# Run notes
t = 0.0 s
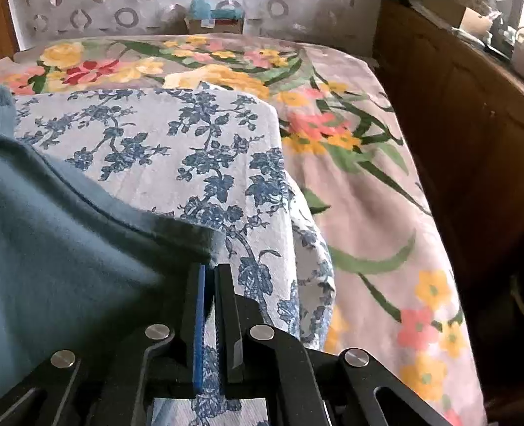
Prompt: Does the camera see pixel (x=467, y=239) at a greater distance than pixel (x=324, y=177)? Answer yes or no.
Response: Yes.

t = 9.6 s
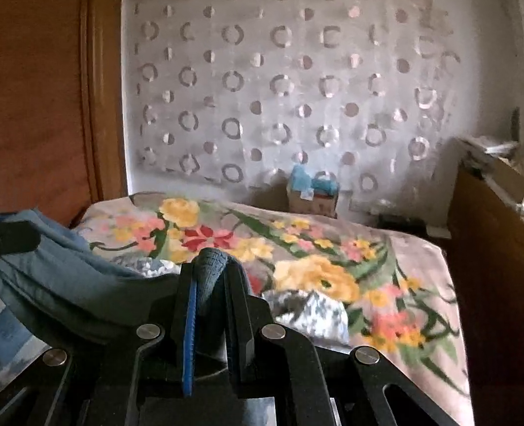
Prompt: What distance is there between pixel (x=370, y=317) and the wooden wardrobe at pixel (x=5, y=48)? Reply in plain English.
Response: About 1.409 m.

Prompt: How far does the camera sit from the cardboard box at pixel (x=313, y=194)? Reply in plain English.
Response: Roughly 1.928 m.

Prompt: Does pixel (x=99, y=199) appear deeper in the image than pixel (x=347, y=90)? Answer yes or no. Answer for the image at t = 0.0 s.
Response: No.

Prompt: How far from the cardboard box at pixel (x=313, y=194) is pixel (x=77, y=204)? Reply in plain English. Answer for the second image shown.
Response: About 1.341 m, straight-line.

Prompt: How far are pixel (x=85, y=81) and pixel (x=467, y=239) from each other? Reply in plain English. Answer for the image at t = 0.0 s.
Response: approx 1.434 m

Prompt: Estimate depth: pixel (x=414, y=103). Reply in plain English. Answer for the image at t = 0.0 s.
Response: Approximately 1.359 m.

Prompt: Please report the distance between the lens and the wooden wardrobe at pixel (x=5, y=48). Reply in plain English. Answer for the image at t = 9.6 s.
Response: Close to 0.659 m.

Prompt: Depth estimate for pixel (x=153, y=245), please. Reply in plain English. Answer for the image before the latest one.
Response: Estimated at 0.141 m.

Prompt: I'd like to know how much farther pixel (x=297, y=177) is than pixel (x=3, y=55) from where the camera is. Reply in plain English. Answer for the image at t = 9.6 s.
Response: It's 1.369 m farther away.

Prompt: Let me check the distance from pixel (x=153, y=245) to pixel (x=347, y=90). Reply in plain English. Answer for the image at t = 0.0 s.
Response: approx 0.941 m

